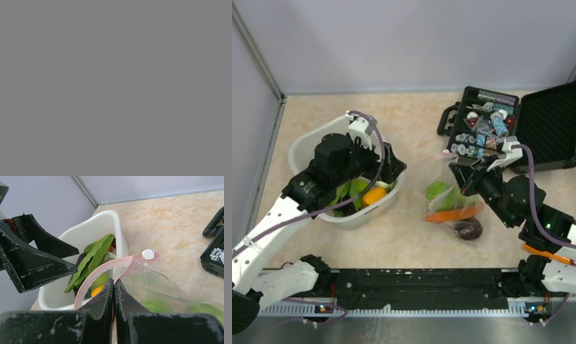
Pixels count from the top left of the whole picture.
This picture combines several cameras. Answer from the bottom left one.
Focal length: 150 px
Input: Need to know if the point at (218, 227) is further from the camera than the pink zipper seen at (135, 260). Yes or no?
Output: yes
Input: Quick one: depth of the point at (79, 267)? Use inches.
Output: about 20.8 in
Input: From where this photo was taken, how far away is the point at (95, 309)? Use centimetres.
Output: about 7.9 cm
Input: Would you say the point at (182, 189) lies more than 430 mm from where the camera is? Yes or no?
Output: yes
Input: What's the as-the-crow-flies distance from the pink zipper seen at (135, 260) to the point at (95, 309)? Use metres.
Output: about 0.124 m
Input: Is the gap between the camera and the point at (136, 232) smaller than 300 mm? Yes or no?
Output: no
